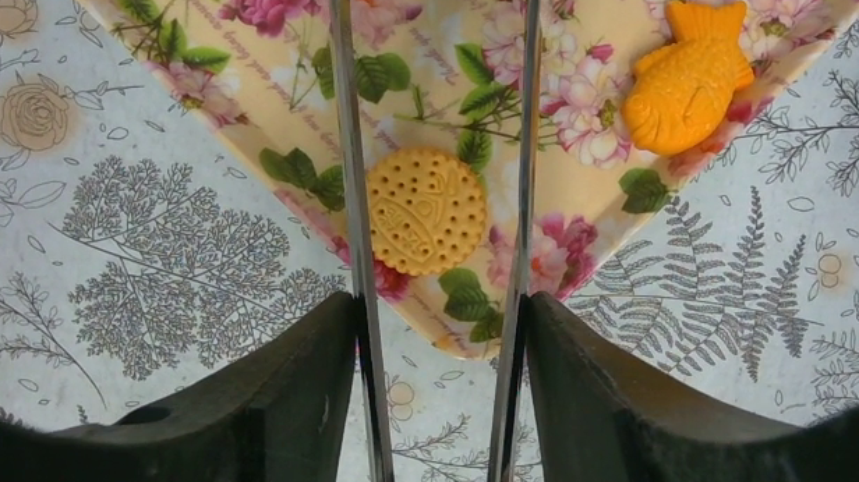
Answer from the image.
### In a horizontally flipped copy of this photo, is the round yellow biscuit to the right or left of the orange fish pastry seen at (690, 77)?
right

### Which direction, right or left from the camera's perspective, does the orange fish pastry travel if someone pushes it directly toward the round yellow biscuit?
left

### Ranking the objects by how close they appear to the image's bottom edge, closest first, does the orange fish pastry rank above the round yellow biscuit?
no

### Reading the picture as a north-up map, is the orange fish pastry further north than the round yellow biscuit?
yes

